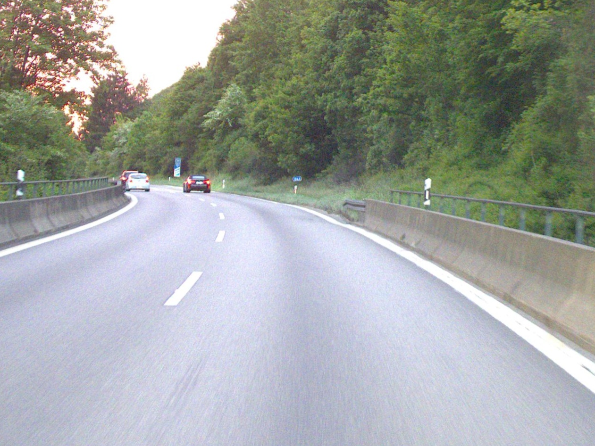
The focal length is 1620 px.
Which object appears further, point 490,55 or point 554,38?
point 490,55

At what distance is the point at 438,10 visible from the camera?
71.7 metres

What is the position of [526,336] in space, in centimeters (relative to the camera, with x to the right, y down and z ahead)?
(216, 107, 1522)

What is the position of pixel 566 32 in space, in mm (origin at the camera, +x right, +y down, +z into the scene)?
(9653, -6788, 57606)

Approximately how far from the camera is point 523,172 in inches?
2152

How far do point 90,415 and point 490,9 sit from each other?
55718mm

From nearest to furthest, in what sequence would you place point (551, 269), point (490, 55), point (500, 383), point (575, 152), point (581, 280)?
1. point (500, 383)
2. point (581, 280)
3. point (551, 269)
4. point (575, 152)
5. point (490, 55)

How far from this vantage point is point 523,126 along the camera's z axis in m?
58.7

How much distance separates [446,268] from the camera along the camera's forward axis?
25.5 metres

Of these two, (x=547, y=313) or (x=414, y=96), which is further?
(x=414, y=96)

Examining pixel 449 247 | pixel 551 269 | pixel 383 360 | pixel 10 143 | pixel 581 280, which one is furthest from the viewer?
pixel 10 143

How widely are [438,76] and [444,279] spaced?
50.4 metres

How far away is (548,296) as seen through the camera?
17775mm

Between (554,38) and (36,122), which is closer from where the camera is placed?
(554,38)

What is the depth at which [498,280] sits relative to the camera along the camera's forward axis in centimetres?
2194

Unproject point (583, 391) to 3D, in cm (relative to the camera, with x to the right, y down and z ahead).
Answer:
(203, 119, 1142)

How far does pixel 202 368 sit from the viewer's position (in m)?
12.8

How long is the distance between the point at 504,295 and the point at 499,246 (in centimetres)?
379

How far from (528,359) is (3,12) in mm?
63003

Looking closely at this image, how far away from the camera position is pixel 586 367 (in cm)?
1292

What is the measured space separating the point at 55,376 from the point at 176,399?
57.3 inches

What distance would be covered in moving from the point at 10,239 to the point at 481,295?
13418 millimetres

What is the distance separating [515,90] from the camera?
220 feet
